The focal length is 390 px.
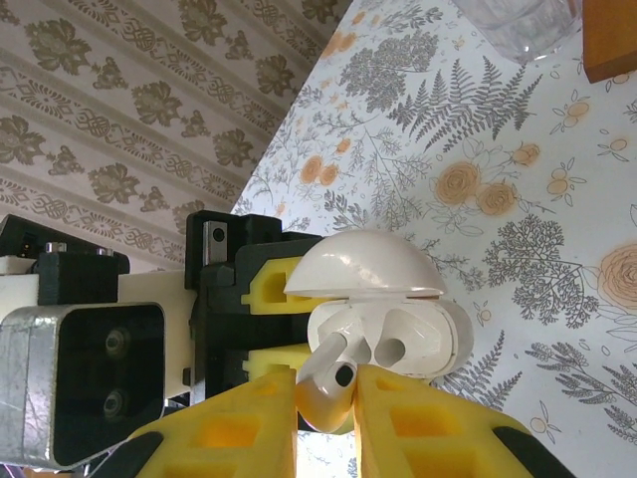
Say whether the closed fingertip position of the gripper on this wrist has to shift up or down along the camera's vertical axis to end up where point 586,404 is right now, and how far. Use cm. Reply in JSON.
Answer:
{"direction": "down", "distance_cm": 5.7}

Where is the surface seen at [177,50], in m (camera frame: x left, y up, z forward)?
(0.214, 0.281, 0.574)

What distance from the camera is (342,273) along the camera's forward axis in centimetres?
10.1

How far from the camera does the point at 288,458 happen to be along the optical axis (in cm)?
6.7

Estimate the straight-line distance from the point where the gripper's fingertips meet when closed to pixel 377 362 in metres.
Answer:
0.020

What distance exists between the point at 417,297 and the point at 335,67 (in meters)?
0.518

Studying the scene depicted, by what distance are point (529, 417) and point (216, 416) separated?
23.1 centimetres

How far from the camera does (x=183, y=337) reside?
162mm

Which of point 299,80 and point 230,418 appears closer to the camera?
point 230,418

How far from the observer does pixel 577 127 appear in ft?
0.897

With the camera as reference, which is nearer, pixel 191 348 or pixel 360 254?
pixel 360 254

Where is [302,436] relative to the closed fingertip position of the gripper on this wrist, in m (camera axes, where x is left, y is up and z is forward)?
(0.019, -0.147, 0.263)

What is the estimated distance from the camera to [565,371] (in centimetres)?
22.8

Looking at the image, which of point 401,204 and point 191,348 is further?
point 401,204

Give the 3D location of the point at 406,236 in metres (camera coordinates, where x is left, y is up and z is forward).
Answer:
(-0.077, 0.002, 0.350)

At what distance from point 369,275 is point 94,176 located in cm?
61.4

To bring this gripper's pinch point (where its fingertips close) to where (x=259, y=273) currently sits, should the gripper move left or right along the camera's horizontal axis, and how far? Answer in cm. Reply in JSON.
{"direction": "left", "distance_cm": 2.4}

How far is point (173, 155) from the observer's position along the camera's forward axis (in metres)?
0.631

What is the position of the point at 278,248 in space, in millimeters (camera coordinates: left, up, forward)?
(16, -4, 140)

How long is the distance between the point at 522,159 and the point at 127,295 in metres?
0.284

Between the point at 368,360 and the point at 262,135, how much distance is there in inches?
24.88

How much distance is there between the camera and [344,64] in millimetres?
535

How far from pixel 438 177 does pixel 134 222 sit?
0.508m

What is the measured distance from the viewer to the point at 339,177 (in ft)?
1.487

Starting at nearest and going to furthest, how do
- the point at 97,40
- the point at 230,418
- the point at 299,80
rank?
the point at 230,418 < the point at 97,40 < the point at 299,80

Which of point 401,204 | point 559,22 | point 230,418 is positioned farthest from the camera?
point 401,204

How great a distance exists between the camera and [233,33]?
1.972 ft
